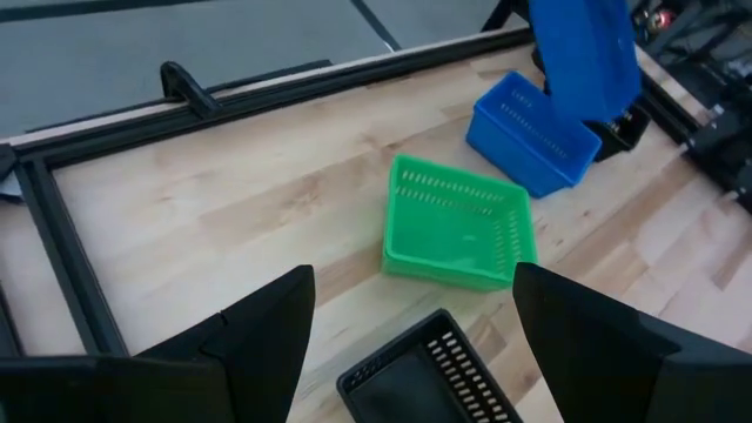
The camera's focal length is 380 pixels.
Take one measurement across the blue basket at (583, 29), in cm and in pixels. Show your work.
Physical span ≈ 11.4 cm
Edges: (545, 64), (635, 51)
Span in the image = √((635 − 545)² + (64 − 51)²) = 91 px
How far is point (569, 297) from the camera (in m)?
0.081
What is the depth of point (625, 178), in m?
0.585
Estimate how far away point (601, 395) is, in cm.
7.1
